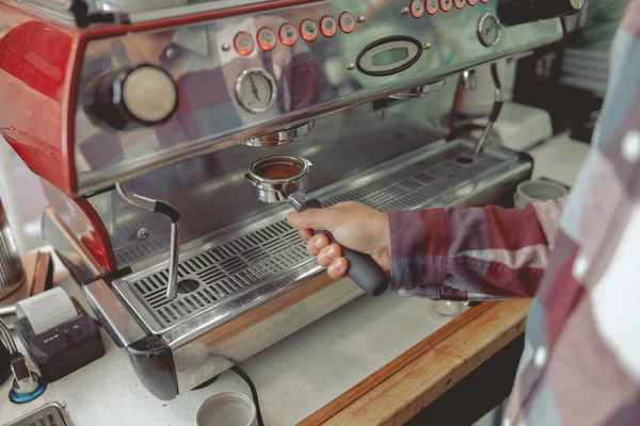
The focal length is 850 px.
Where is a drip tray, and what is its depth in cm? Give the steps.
Location: (286, 247)
Edges: (132, 308), (510, 151)
Span in pixels = √((510 - 132)² + (308 - 151)²) = 409 px
Actual span ≈ 54.1 cm
Depth = focal length × actual span / span in pixels = 850 × 54.1 / 409 = 112.4 cm
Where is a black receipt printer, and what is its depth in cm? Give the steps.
Location: (62, 344)
Edges: (26, 347), (101, 339)
Span in pixels = √((101 - 26)² + (347 - 339)²) = 75 px
Actual span ≈ 9.6 cm
Depth = focal length × actual span / span in pixels = 850 × 9.6 / 75 = 108.8 cm
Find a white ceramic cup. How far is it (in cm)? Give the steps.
Location: (537, 192)
Edges: (513, 196), (565, 189)
Span in pixels = √((565 - 513)² + (196 - 189)²) = 52 px
Actual span ≈ 8.0 cm
Depth = focal length × actual span / span in pixels = 850 × 8.0 / 52 = 130.8 cm
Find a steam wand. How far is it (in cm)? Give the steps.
Location: (174, 231)
Edges: (123, 183), (177, 295)
Span in pixels = √((177 - 123)² + (295 - 183)²) = 124 px
Actual span ≈ 13.8 cm
Depth = focal length × actual span / span in pixels = 850 × 13.8 / 124 = 94.6 cm
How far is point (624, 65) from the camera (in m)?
0.734
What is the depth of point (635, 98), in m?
0.720
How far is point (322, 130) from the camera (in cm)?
119.2
